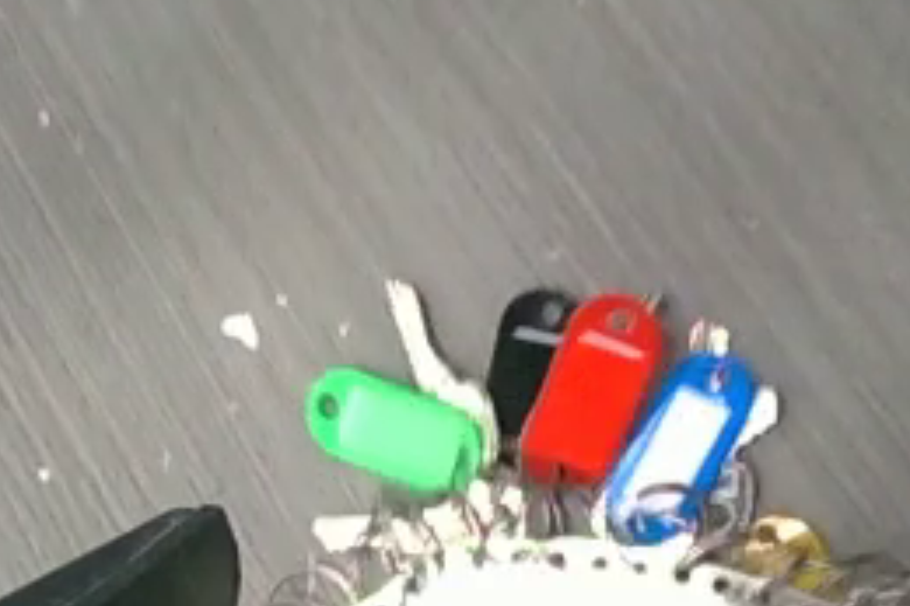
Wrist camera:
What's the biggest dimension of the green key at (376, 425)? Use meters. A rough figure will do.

0.05

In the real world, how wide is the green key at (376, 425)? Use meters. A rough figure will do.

0.02

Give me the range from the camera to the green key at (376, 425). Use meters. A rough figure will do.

0.33

